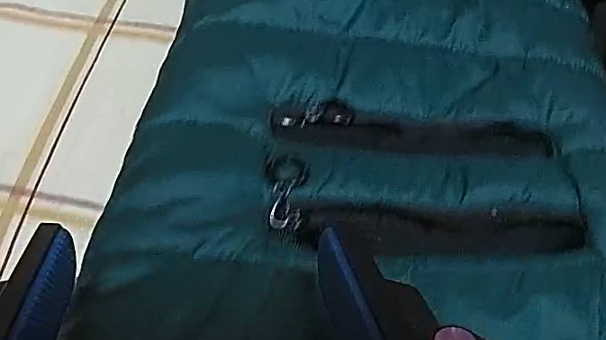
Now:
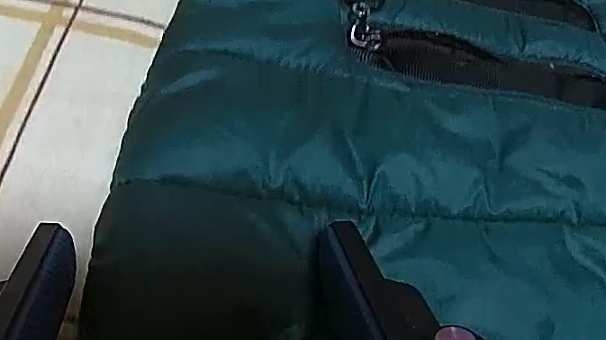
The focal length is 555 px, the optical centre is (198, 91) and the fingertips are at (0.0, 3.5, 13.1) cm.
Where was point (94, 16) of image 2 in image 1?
[46, 202]
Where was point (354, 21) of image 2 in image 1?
[274, 201]
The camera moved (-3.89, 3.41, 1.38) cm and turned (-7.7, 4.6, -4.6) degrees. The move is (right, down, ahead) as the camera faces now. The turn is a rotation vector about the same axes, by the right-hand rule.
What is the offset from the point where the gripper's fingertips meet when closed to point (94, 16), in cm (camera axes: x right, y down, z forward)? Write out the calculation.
Same point in image 1: (46, 202)
Lens distortion: small
With the camera's turn undone = (46, 202) rotated by (7.7, -4.6, 4.6) degrees = (-6, 114)
Parallax in x = -6 − 94 = -100 px
Pixels from centre = -6 − 198 = -204 px
Depth = (focal length × move right − pixels from centre × move ahead) ÷ parallax = (555 × (-3.89) − (-204) × 1.38) ÷ (-100) = (-2158.95 − (-281.52)) ÷ (-100) = -1877.43 ÷ (-100) = 18.8 cm
Right of the camera = (x − centre x) × depth ÷ focal length = (94 − 198) × 18.8 ÷ 555 = -3.5 cm
Down from the camera = (y − centre y) × depth ÷ focal length = (16 − 91) × 18.8 ÷ 555 = -2.5 cm
Offset = (right, down, depth) − fingertips = (-3.5, -2.5, 18.8) − (0.0, 3.5, 13.1) = (-3.5, -6.0, 5.7) cm
Between the fingers? no
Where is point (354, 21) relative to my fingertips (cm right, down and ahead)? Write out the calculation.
Same point in image 1: (274, 201)
Lens distortion: small
With the camera's turn undone = (274, 201) rotated by (7.7, -4.6, 4.6) degrees = (222, 128)
Parallax in x = 222 − 354 = -132 px
Pixels from centre = 222 − 198 = 24 px
Depth = (focal length × move right − pixels from centre × move ahead) ÷ parallax = (555 × (-3.89) − 24 × 1.38) ÷ (-132) = (-2158.95 − 33.12) ÷ (-132) = -2192.07 ÷ (-132) = 16.6 cm
Right of the camera ≈ 4.8 cm
Down from the camera ≈ -2.2 cm
Offset = (right, down, depth) − fingertips = (4.8, -2.2, 16.6) − (0.0, 3.5, 13.1) = (4.8, -5.7, 3.5) cm
Between the fingers? no
